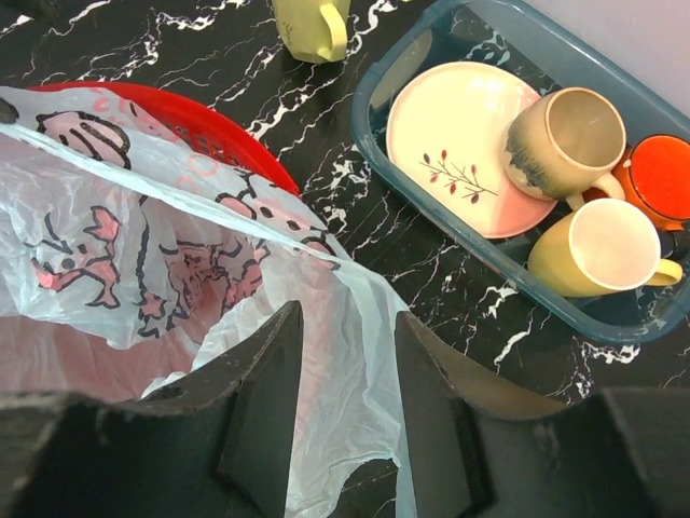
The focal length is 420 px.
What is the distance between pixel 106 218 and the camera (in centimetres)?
22.5

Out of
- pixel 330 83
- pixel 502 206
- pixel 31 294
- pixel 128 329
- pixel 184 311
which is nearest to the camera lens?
pixel 31 294

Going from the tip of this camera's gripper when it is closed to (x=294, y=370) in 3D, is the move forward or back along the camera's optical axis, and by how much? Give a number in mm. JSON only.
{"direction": "back", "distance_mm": 18}

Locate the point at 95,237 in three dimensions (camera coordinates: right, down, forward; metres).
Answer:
(-0.135, -0.014, 0.222)

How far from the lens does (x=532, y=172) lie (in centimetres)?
40.4

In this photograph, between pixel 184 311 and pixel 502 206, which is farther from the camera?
pixel 502 206

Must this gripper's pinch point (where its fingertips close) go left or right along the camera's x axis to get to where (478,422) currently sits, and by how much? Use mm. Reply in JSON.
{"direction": "right", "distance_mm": 19}

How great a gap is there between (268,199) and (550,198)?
339 millimetres

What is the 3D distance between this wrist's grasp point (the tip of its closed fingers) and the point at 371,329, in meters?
0.031

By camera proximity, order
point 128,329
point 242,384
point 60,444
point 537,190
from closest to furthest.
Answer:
point 60,444 → point 242,384 → point 128,329 → point 537,190

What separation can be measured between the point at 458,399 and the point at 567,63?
0.517 meters

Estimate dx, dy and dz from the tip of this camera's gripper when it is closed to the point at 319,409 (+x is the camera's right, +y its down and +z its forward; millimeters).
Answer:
(-11, 42, 29)

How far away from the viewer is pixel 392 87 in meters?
0.446

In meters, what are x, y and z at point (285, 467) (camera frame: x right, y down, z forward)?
(-0.017, 0.055, 0.114)

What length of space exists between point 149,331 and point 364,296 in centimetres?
17.7

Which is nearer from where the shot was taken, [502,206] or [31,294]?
[31,294]

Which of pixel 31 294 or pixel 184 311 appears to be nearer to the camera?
pixel 31 294

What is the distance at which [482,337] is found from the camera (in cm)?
43.7

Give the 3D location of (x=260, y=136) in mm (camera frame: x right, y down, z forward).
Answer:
(-99, -141, 468)

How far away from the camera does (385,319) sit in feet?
0.570

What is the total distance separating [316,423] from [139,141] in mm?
147

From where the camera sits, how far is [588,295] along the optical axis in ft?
1.271

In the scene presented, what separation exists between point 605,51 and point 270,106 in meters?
0.369

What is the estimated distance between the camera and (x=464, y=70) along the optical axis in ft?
1.575

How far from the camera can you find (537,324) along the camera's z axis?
0.444 metres

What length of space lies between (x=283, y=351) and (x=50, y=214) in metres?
0.172

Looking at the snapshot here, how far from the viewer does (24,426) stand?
3.2 cm
